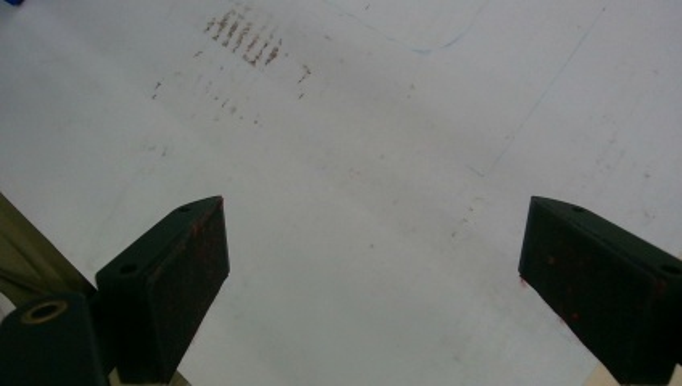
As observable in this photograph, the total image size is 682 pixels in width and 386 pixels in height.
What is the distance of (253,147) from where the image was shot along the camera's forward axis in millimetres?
296

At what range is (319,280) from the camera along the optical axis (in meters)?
0.271

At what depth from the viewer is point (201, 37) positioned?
0.320 metres

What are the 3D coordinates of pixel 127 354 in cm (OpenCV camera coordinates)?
(-3.9, 3.0, 6.4)

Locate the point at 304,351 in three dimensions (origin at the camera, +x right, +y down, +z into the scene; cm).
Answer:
(-2.7, 12.1, 26.5)

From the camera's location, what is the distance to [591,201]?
9.65 inches

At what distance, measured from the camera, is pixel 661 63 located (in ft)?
0.818

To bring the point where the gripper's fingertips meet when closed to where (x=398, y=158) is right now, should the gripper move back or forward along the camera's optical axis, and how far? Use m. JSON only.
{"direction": "forward", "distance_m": 0.161}

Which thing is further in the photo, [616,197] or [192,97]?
[192,97]

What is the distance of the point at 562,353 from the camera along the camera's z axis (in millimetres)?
235

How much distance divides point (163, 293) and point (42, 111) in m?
0.390

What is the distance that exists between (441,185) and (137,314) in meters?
0.234

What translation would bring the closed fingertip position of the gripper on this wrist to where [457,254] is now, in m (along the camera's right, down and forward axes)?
(0.077, 0.039, 0.144)

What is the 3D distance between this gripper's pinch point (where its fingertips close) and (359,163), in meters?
0.169

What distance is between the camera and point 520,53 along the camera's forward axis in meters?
0.268

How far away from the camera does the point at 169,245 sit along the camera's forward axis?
71 mm

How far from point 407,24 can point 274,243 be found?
0.688 feet

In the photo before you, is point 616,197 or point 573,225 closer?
point 573,225

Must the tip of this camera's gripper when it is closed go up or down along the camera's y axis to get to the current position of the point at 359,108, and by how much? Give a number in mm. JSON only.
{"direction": "up", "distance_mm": 75}

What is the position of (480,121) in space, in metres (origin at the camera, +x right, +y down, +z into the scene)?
(0.107, -0.054, 0.266)

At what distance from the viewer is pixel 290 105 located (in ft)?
0.969

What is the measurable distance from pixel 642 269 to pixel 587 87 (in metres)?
0.249

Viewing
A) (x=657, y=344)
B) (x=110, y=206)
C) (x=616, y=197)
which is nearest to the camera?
(x=657, y=344)

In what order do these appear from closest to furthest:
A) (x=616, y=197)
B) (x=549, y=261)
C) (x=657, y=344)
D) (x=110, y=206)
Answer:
(x=657, y=344) < (x=549, y=261) < (x=616, y=197) < (x=110, y=206)

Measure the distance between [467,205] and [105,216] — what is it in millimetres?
310

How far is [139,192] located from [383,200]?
0.708ft

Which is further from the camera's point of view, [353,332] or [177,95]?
[177,95]
